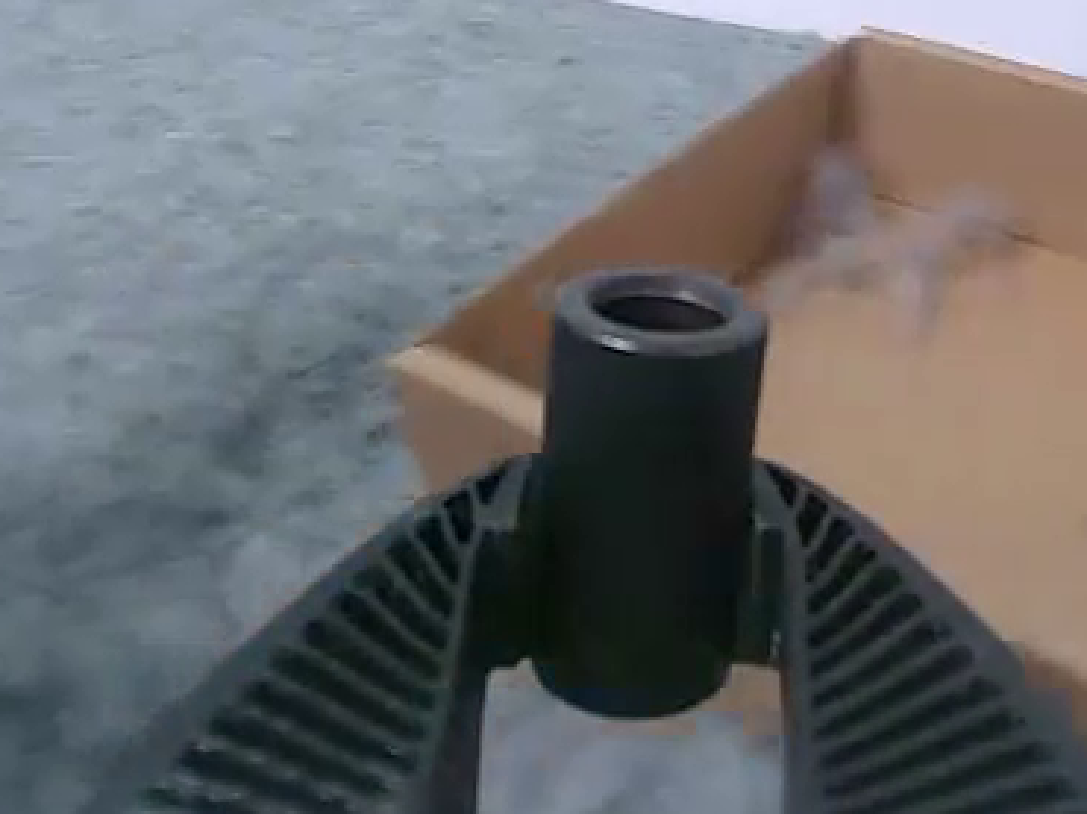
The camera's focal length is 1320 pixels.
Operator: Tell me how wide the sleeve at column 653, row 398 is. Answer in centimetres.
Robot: 1.8
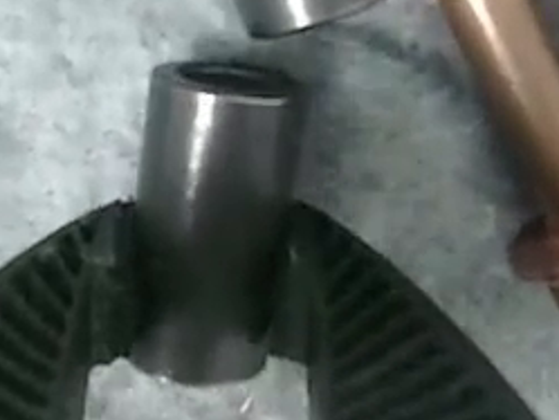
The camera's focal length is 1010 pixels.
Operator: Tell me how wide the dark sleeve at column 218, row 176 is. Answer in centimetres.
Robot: 1.6
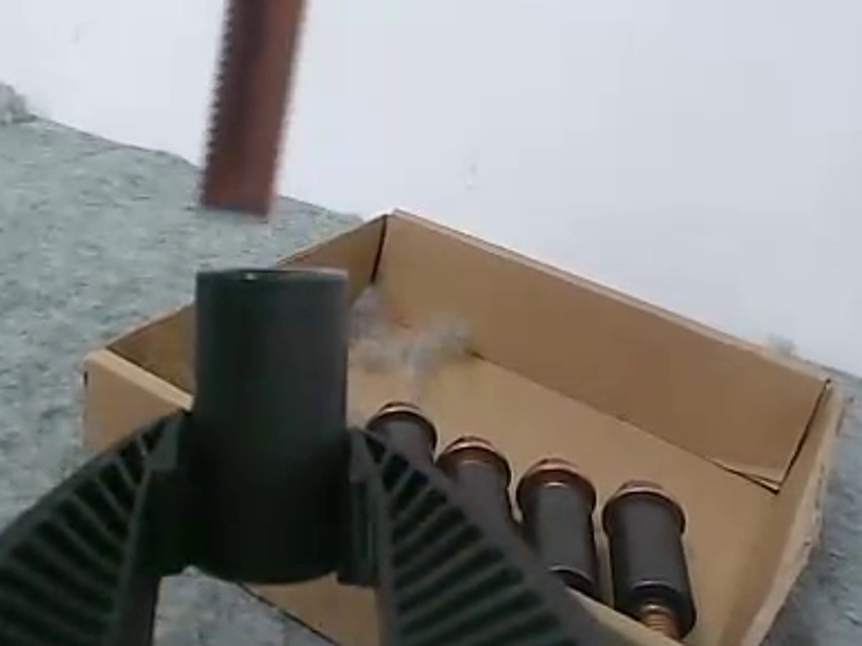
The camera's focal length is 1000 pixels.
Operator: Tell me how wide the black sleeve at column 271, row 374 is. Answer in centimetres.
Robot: 2.0
